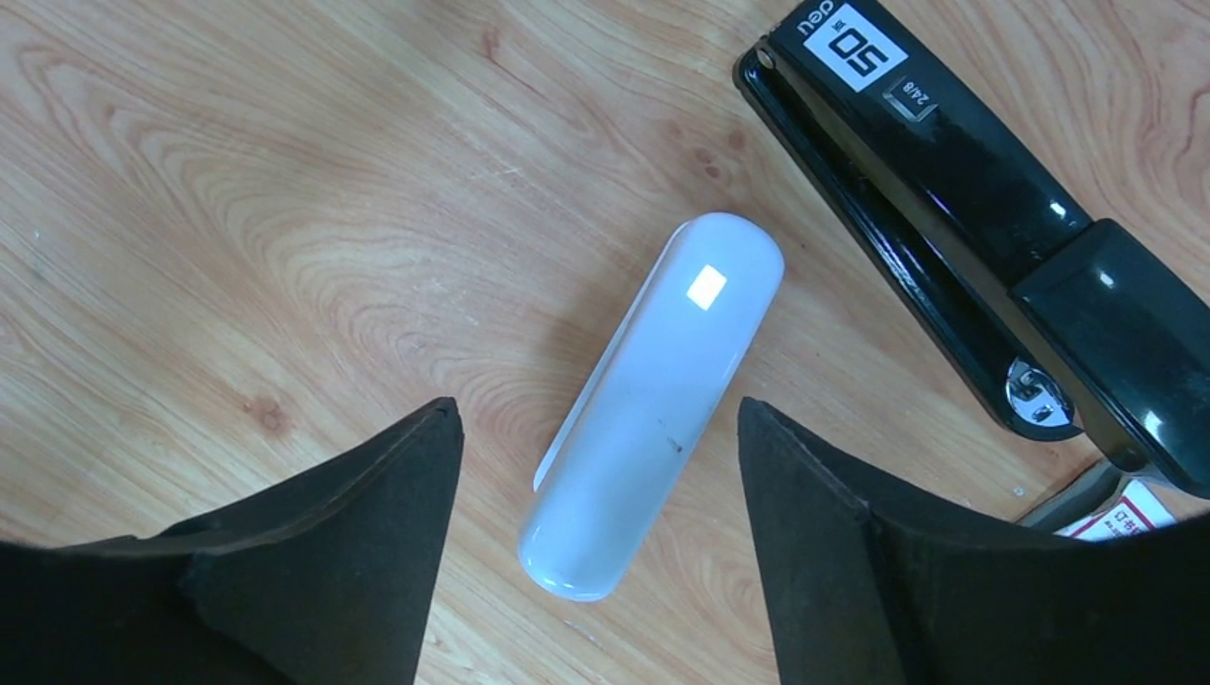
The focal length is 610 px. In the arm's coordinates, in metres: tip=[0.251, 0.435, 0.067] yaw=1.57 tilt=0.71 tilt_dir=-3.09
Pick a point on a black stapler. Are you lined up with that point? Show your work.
Black stapler: at (1065, 321)
Going straight down, the gripper lands at: (575, 410)
Offset right in the image ~ 0.105 m
Offset up in the image ~ 0.023 m
Image right, in the arm's axes = (cos(yaw), sin(yaw)) = (cos(1.57), sin(1.57)) = (0.001, 1.000)
Image up, in the arm's axes = (-sin(yaw), cos(yaw)) = (-1.000, 0.001)
Move = offset right * image right + offset up * image up = 0.105 * (0.001, 1.000) + 0.023 * (-1.000, 0.001) = (-0.023, 0.105) m
Goal = tip + move = (0.251, 0.435) + (-0.023, 0.105) = (0.228, 0.540) m
Distance to move = sqrt((-0.023)**2 + 0.105**2) = 0.107 m
Lined up (within 0.02 m)? 0.107 >= 0.02, so no
